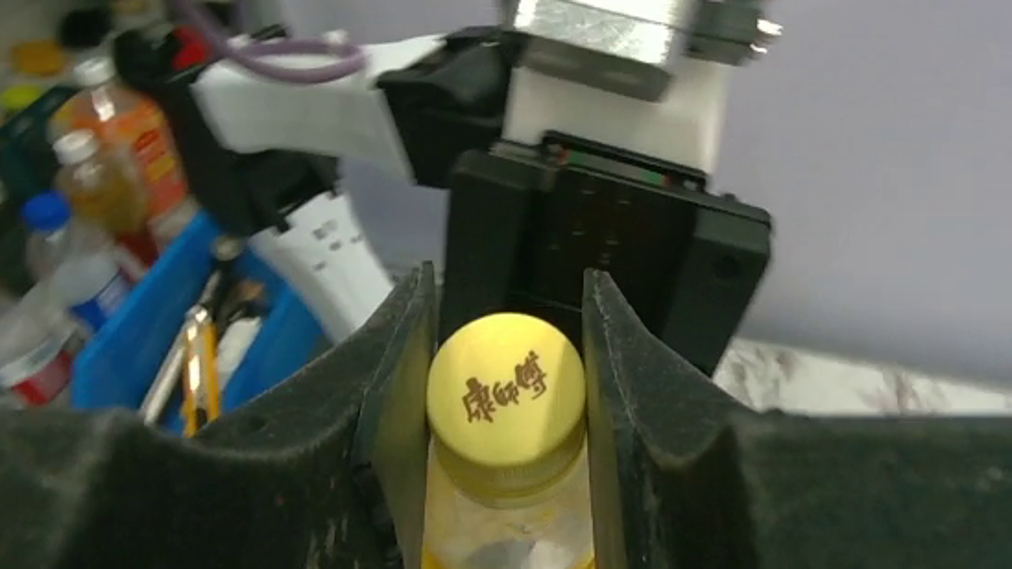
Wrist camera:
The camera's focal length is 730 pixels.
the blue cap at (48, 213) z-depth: 60.0 cm
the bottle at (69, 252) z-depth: 62.8 cm
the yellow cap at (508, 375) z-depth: 11.4 cm
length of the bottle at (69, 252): 12.3 cm
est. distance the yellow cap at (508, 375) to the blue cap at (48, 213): 63.8 cm
